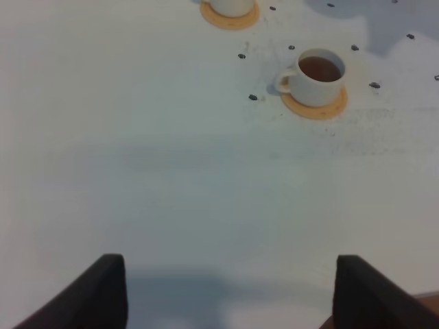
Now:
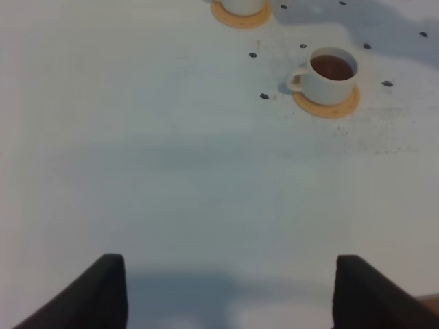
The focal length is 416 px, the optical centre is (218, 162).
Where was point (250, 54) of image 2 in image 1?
[238, 55]
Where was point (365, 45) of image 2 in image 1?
[353, 47]
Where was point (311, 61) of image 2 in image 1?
[299, 62]
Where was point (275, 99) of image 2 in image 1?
[263, 100]
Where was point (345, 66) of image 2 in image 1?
[333, 68]
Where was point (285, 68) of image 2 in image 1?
[273, 70]
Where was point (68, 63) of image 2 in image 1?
[56, 63]
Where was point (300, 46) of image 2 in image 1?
[289, 47]
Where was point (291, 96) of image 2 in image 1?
[279, 97]
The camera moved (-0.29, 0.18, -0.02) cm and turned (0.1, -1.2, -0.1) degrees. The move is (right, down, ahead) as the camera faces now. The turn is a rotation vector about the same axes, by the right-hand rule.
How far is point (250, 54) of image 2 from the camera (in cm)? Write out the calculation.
Match in image 1: (238, 55)
Lens distortion: small
With the camera's turn undone = (238, 55) rotated by (-0.1, 1.2, 0.1) degrees = (247, 56)
Shift in x = 247 − 250 = -3 px, too small to triangulate
Depth by eye ≈ 46.6 cm
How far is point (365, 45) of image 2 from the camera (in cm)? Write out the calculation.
Match in image 1: (353, 47)
Lens distortion: small
With the camera's turn undone = (353, 47) rotated by (-0.1, 1.2, 0.1) degrees = (363, 47)
Shift in x = 363 − 365 = -2 px, too small to triangulate
Depth by eye ≈ 48.6 cm
